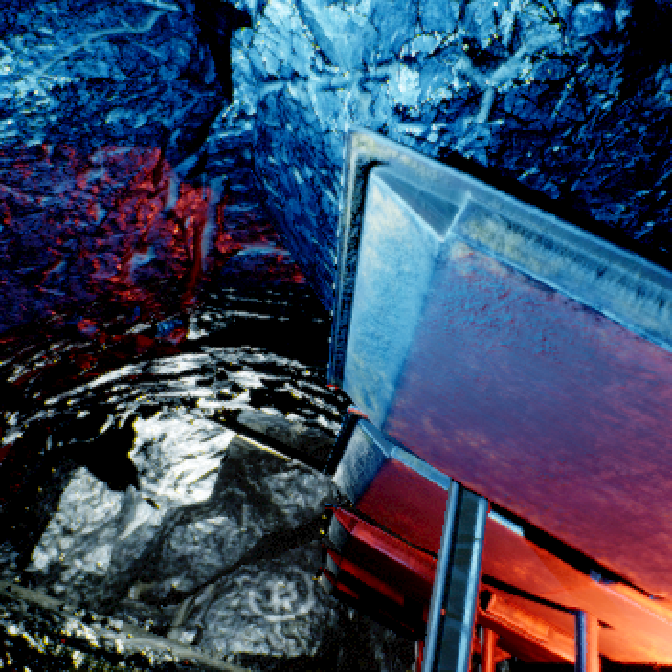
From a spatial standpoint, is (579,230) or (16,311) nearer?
(579,230)

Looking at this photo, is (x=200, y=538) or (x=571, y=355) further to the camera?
(x=200, y=538)

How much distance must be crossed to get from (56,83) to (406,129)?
2091mm

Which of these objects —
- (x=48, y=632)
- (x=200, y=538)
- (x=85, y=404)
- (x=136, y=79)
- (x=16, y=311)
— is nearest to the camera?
(x=136, y=79)

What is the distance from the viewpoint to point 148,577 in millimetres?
17119

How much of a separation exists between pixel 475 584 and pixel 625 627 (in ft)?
6.52

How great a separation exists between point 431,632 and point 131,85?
3.04m

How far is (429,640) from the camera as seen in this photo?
109 inches

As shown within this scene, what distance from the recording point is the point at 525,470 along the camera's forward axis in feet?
8.08

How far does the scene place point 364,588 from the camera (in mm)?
9427

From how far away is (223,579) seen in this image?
58.1 ft

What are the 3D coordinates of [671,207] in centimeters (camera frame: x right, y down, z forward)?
(85, -32, 149)

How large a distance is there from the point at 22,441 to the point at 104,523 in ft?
27.0

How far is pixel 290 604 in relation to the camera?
17.0 meters

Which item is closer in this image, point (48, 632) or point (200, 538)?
point (48, 632)

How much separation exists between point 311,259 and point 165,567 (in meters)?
16.4

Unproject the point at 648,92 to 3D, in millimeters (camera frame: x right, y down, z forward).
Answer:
(712, -549, 1350)

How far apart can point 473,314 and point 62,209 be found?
2.62m

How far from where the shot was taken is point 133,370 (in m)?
6.35

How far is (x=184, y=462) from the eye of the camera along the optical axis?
1272cm

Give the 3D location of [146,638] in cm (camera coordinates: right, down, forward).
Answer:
(-420, 686, 1401)

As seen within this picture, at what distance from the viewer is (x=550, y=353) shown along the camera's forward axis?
5.77 feet

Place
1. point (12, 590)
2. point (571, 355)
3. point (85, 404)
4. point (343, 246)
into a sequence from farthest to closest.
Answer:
point (12, 590) → point (85, 404) → point (343, 246) → point (571, 355)
